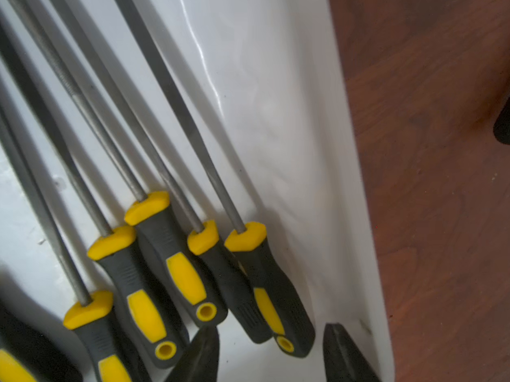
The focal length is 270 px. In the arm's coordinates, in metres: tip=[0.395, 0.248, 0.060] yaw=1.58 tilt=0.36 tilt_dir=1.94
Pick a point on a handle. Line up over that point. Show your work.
Handle: at (279, 304)
Spot straight below the gripper: (259, 298)
Error right in the image ≈ 0.008 m
Error up in the image ≈ -0.003 m
Image right, in the arm's axes = (cos(yaw), sin(yaw)) = (cos(1.58), sin(1.58)) = (-0.009, 1.000)
Image up, in the arm's axes = (-sin(yaw), cos(yaw)) = (-1.000, -0.009)
Move = error right · image right + error up · image up = 0.008 · (-0.009, 1.000) + (-0.003) · (-1.000, -0.009) = (0.003, 0.008) m
Goal = tip + move = (0.395, 0.248) + (0.003, 0.008) = (0.398, 0.256) m
Distance to move = √(0.003² + 0.008²) = 0.009 m
Lined up before the move (within 0.02 m)? 0.009 < 0.02, so yes
